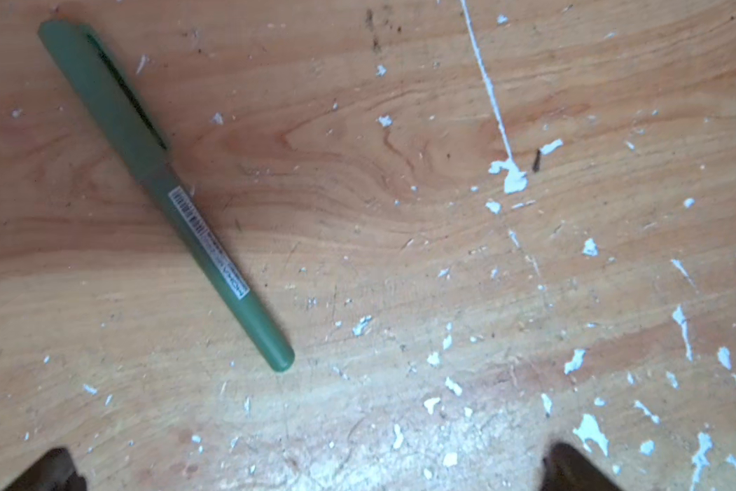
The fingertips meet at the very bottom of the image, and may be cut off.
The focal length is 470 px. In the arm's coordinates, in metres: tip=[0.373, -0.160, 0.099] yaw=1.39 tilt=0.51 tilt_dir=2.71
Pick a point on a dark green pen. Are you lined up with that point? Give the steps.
Dark green pen: pixel (75, 47)
Going straight down, the gripper lands at: (269, 359)
Offset right in the picture ~ -0.065 m
Offset up in the picture ~ 0.102 m
Picture right, in the arm's axes = (cos(yaw), sin(yaw)) = (cos(1.39), sin(1.39)) = (0.180, 0.984)
Picture up, in the arm's axes = (-sin(yaw), cos(yaw)) = (-0.984, 0.180)
Move = offset right * picture right + offset up * picture up = -0.065 * (0.180, 0.984) + 0.102 * (-0.984, 0.180) = (-0.112, -0.046) m
Goal = tip + move = (0.373, -0.160) + (-0.112, -0.046) = (0.261, -0.206) m
Length of the move = sqrt((-0.112)**2 + (-0.046)**2) = 0.121 m
Lined up (within 0.02 m)? 0.121 >= 0.02, so no
